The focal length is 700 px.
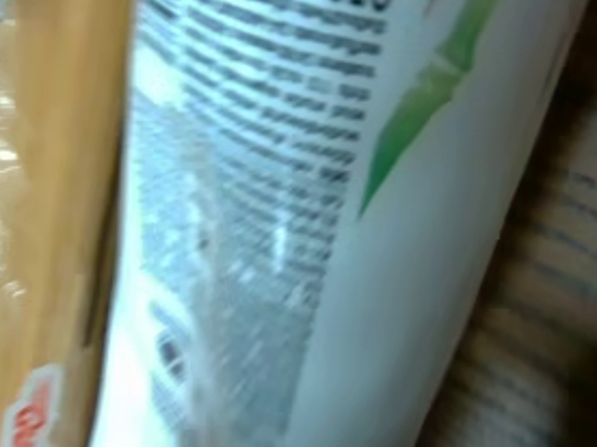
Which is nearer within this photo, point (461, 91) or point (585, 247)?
point (461, 91)

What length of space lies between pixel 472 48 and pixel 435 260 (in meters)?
0.022

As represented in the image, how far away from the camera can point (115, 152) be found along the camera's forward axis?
11.7 centimetres

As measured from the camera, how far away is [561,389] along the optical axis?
0.333ft

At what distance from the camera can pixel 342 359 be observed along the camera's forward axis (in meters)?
0.077

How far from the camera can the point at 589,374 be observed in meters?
0.099

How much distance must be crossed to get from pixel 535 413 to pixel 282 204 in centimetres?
5.8

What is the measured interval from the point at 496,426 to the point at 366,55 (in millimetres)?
69

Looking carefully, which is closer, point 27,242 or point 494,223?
point 494,223

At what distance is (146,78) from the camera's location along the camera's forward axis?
0.085m

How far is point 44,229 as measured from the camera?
117 mm

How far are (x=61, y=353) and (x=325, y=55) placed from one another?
8.8 centimetres

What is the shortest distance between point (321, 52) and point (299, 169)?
1.2 centimetres

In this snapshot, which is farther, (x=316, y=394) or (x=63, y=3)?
(x=63, y=3)

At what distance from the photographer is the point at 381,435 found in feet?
0.279

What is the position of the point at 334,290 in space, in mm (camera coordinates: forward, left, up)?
(74, -4, -7)

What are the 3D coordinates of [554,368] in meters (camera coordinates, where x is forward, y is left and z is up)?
(0.102, -0.037, -0.021)

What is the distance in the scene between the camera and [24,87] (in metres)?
0.107

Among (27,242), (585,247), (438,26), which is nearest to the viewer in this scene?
(438,26)

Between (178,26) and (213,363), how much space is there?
41 millimetres

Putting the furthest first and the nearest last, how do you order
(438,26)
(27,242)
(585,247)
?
(27,242), (585,247), (438,26)

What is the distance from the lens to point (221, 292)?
84 mm

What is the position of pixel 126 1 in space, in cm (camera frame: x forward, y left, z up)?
(10.6, 2.5, 3.3)
